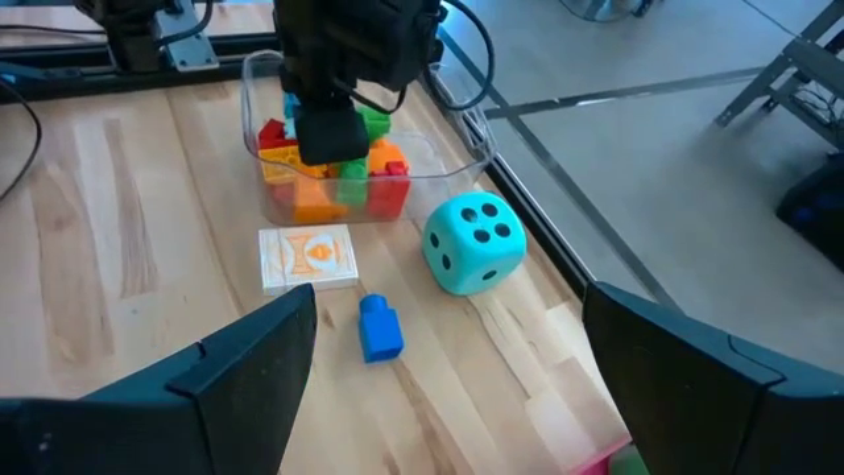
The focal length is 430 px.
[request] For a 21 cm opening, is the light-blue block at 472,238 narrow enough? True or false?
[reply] true
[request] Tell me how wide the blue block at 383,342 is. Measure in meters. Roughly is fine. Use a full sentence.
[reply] The estimated width of the blue block at 383,342 is 0.04 m.
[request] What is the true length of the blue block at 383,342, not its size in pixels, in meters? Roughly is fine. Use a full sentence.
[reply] From one end to the other, the blue block at 383,342 is roughly 0.06 m.
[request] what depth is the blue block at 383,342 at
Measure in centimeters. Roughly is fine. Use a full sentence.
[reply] The camera is separated from the blue block at 383,342 by 38 cm.
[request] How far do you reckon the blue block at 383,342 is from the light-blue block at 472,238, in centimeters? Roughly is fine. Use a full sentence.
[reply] Going straight from the blue block at 383,342 to the light-blue block at 472,238 covers 13 cm.
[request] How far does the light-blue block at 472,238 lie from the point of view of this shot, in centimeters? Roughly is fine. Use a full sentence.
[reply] In camera coordinates, the light-blue block at 472,238 has a depth of 41 cm.
